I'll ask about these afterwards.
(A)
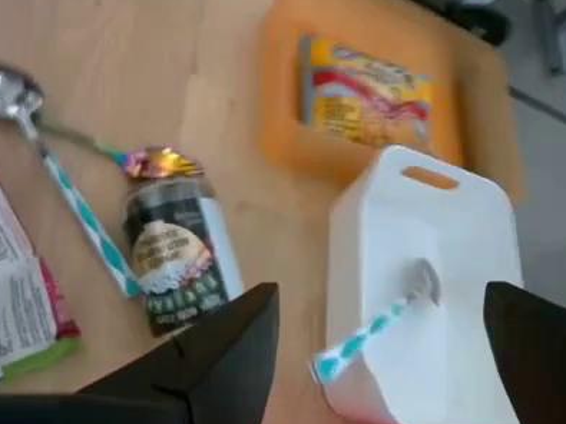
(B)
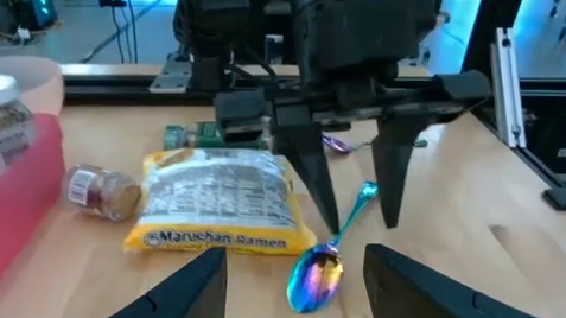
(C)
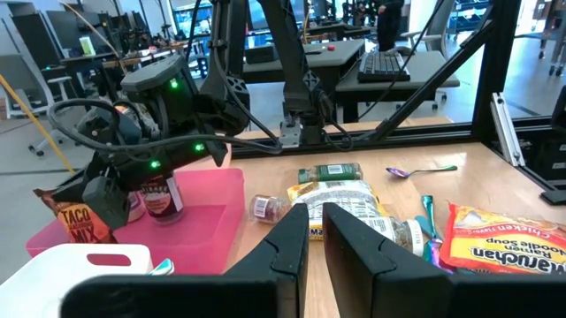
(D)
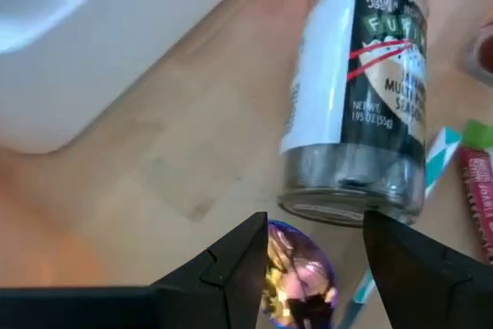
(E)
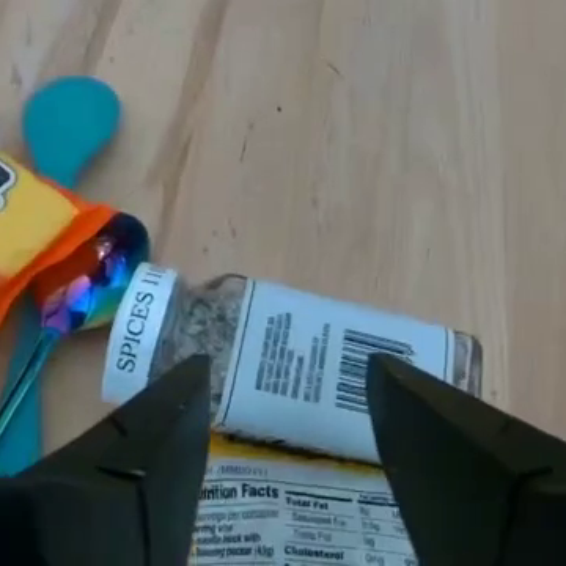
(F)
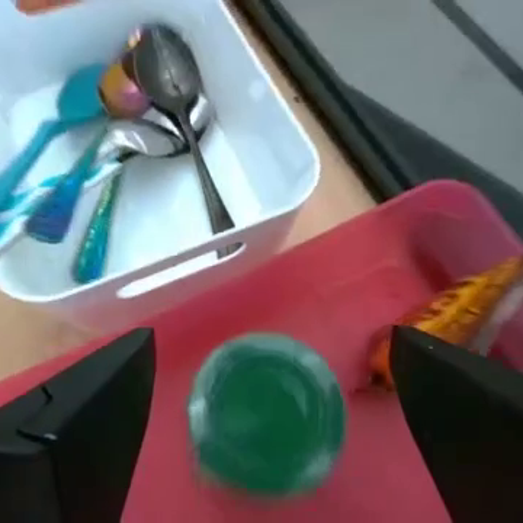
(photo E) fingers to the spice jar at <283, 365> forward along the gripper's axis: 26 millimeters
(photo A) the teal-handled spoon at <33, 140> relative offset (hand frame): Left 197 millimeters, up 2 millimeters, forward 185 millimeters
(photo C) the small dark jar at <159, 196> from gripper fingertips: 398 millimeters
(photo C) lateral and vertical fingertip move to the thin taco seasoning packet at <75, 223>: Left 295 millimeters, down 155 millimeters
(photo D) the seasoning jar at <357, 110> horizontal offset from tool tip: Right 14 millimeters
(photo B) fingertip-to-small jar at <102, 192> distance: 248 millimeters
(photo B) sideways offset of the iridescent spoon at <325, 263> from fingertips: Right 37 millimeters
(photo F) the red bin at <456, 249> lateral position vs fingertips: Right 100 millimeters
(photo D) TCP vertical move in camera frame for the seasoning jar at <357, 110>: Up
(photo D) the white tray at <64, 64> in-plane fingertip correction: Left 98 millimeters, up 54 millimeters
